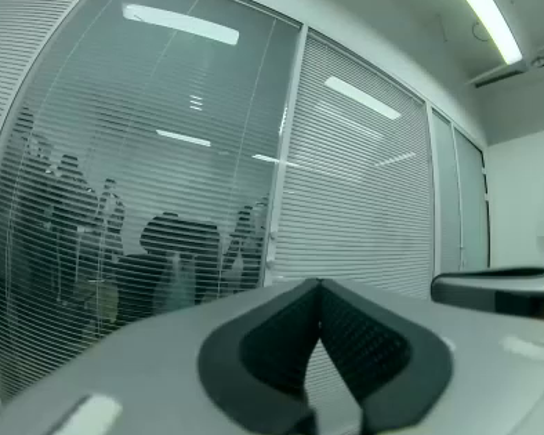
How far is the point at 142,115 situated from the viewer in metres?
0.659

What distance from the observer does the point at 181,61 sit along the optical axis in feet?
2.279

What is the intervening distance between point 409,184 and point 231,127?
102.9 cm

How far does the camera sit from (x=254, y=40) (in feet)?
2.593

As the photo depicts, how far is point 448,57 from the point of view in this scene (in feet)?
4.785

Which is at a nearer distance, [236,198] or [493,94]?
[236,198]

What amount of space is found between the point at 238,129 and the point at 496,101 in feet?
11.632

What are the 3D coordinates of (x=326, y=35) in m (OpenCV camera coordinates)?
(0.264, -1.040, 0.888)

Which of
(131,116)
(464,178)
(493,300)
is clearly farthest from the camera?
(464,178)

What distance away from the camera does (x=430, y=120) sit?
1.155 m

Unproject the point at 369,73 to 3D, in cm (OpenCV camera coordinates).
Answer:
(58.2, -90.2, 101.2)

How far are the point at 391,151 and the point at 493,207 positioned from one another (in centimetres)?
174.8

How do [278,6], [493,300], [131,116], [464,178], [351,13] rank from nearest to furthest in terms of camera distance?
[493,300], [131,116], [278,6], [351,13], [464,178]

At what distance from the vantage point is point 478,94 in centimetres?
172.8

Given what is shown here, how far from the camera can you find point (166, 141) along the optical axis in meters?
0.691

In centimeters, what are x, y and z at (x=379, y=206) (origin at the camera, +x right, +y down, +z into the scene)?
(54.0, -4.5, 96.8)

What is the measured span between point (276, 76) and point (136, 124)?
616 millimetres

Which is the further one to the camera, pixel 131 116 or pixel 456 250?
pixel 456 250

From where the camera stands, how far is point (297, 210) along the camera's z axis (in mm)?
840

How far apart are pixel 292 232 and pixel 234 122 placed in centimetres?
48.9

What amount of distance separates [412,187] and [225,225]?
105.7 cm

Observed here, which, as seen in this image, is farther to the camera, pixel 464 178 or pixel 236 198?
pixel 464 178

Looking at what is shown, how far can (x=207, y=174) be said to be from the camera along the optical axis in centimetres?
73.8
